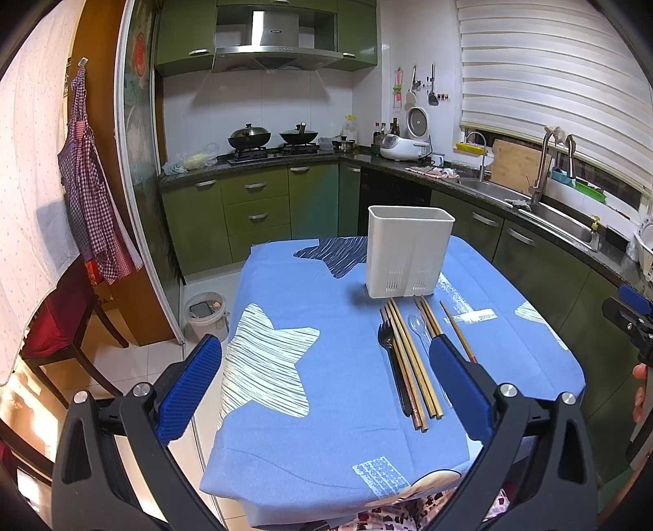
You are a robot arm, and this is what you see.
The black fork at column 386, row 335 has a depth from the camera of 37.3 cm.
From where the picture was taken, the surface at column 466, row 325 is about 38.4 cm away.
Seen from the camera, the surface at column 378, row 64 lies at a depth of 160.0 cm.
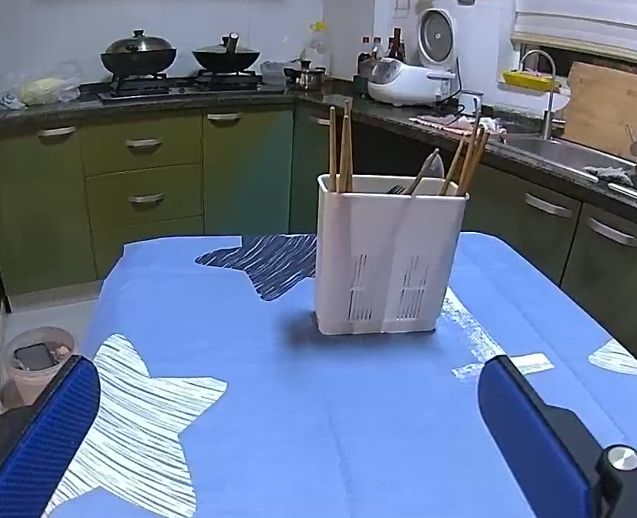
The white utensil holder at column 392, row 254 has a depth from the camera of 44.8 cm.
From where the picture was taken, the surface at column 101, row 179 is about 157.2 cm away.
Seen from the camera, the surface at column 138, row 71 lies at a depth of 163.1 cm.
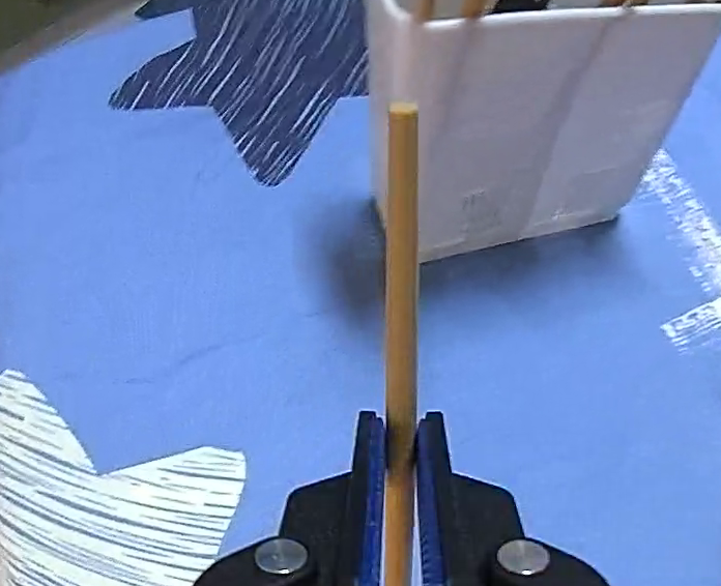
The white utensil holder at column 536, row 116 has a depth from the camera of 23.5 cm.
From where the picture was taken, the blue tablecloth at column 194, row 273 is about 32.7 cm away.
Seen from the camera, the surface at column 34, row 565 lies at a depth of 25.3 cm.
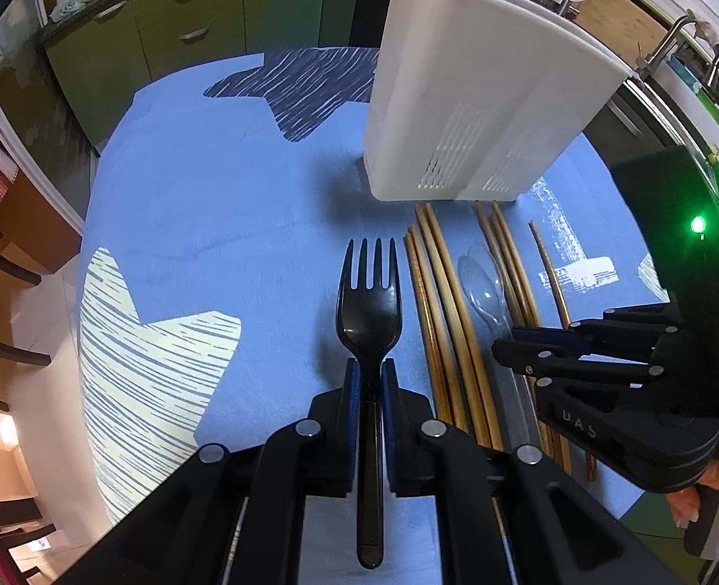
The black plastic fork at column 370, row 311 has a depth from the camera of 12.7 cm.
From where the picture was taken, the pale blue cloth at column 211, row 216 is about 19.6 cm away.
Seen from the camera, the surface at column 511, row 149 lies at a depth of 16.7 cm.
